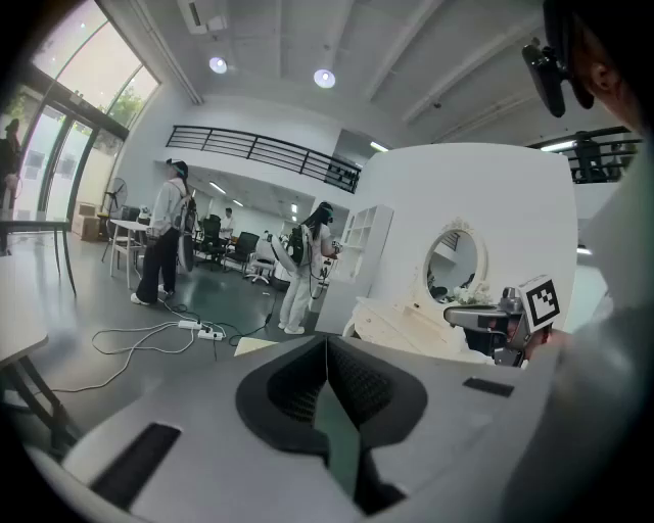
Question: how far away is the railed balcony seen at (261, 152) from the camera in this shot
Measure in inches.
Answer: The railed balcony seen at (261, 152) sits about 133.4 in away.

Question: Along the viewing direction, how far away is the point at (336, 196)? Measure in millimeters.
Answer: 3903 mm.

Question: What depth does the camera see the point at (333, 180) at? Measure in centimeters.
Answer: 403.4 cm, roughly.

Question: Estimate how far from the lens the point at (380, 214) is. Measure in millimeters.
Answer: It's about 1990 mm away.

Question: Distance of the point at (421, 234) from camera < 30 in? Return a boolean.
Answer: false

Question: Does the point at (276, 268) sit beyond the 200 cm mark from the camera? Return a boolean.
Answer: true

